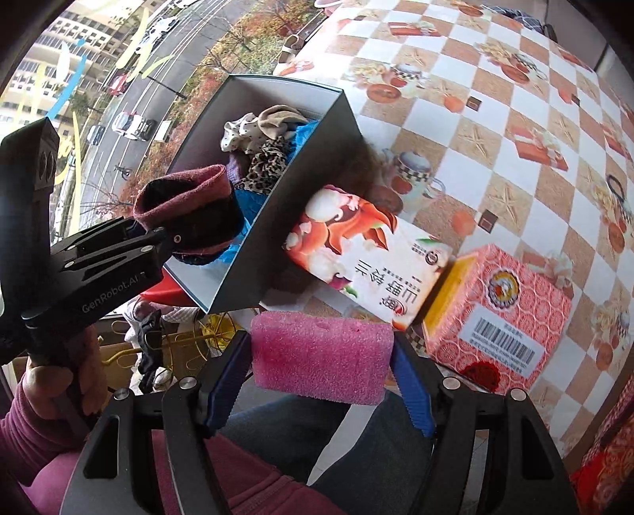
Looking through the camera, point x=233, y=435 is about 22 cm away.
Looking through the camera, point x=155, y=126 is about 247 cm away.
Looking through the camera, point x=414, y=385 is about 7 cm away.
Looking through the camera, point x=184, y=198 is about 13 cm away.
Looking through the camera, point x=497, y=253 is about 11 cm away.
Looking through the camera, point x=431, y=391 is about 7 cm away.
